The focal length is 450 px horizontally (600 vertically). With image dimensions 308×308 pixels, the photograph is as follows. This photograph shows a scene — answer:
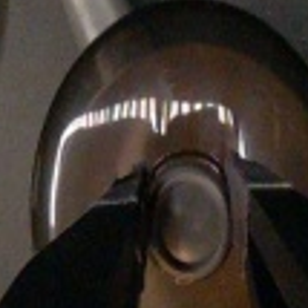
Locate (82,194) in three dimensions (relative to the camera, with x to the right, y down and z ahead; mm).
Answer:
(-24, 10, 155)

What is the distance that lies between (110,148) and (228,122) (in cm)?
4.0

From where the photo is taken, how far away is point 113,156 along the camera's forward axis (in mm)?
153

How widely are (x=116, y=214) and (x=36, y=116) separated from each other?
0.436 feet

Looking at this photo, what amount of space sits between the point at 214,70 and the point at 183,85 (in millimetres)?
11

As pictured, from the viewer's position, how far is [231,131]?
150mm

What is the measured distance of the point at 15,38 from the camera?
0.23m

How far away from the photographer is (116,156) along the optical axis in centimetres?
15.3

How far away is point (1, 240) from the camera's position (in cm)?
23.5

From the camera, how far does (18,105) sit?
0.23 metres

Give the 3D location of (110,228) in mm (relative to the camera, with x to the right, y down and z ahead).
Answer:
(-10, 12, 101)

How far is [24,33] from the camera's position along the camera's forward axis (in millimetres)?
227

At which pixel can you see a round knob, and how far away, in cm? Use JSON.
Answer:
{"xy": [191, 211], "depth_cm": 13.1}

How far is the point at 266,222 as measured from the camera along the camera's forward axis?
10.0cm

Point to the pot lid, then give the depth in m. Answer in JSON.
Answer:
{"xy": [200, 122], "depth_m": 0.150}
